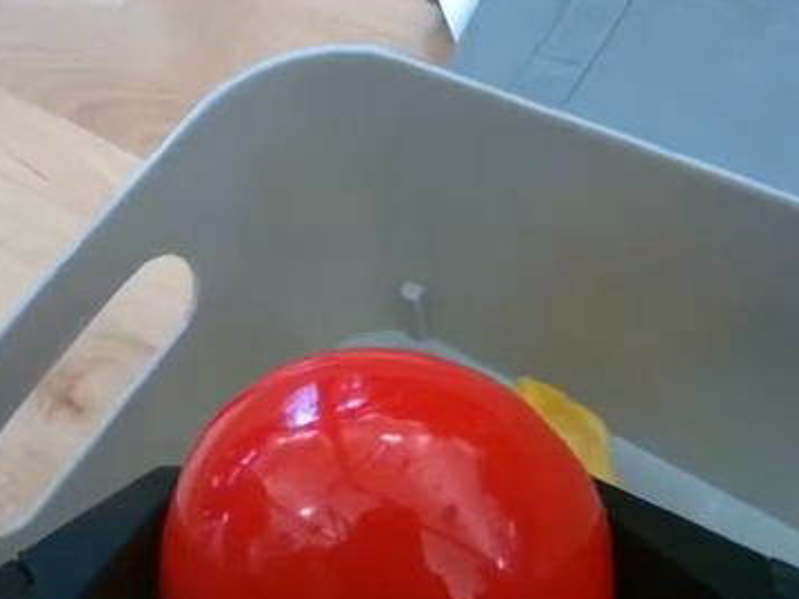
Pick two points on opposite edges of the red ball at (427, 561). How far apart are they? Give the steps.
True size ≈ 5.0 cm
Edges: (160, 561), (611, 561)
Size in pixels = 611 - 160 = 451 px
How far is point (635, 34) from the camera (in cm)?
18.7
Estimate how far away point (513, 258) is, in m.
0.128
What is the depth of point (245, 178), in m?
0.122
